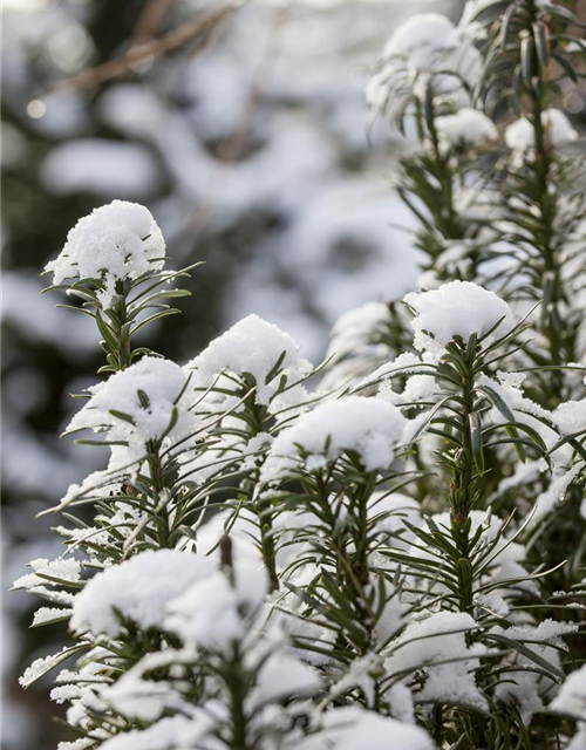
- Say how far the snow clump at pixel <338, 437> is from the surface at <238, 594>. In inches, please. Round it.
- About 3 inches apart.
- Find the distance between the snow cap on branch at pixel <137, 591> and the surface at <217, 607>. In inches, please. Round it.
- Straight line: 2 inches.
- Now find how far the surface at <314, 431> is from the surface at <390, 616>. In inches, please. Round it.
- 3 inches
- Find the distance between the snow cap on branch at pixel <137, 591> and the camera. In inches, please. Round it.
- Maybe 16 inches.
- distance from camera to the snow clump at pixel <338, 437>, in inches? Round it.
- 17 inches.
